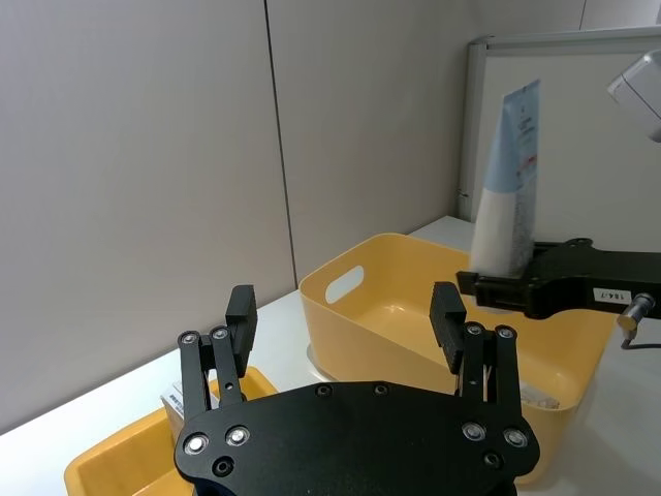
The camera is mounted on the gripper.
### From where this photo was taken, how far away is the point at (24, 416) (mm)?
442

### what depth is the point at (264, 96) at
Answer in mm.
554

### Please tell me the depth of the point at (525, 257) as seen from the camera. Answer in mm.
289

